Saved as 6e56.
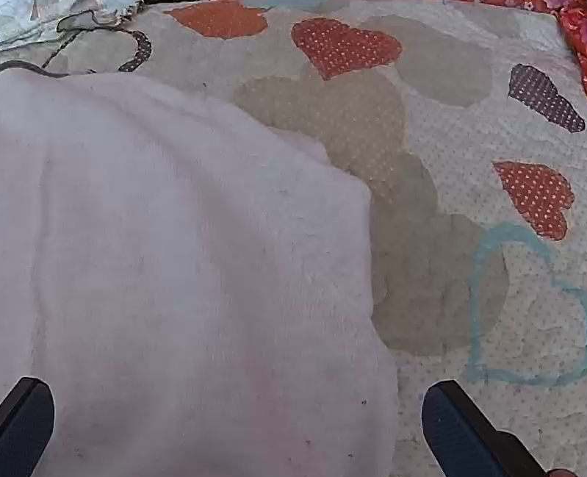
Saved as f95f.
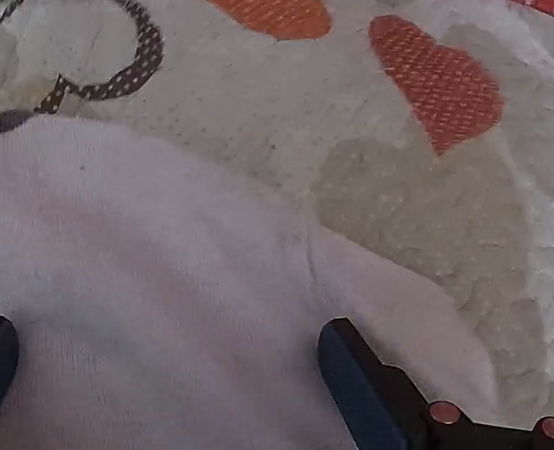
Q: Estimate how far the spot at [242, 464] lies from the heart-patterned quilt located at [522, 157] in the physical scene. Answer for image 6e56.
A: 25.4 centimetres.
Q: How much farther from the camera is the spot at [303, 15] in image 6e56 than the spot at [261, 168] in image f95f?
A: 19.8 centimetres.
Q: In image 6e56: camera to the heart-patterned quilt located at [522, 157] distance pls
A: 27.0 centimetres.
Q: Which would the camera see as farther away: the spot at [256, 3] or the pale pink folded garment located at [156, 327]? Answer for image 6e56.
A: The spot at [256, 3].
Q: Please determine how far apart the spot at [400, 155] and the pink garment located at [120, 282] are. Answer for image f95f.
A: 13.5 centimetres.
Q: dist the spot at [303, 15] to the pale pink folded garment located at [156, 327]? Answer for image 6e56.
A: 32.3 centimetres.
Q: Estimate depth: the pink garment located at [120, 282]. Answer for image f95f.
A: 10.7 centimetres.
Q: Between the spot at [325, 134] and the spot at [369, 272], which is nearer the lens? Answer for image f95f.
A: The spot at [369, 272].
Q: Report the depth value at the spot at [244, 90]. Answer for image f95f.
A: 18.5 centimetres.
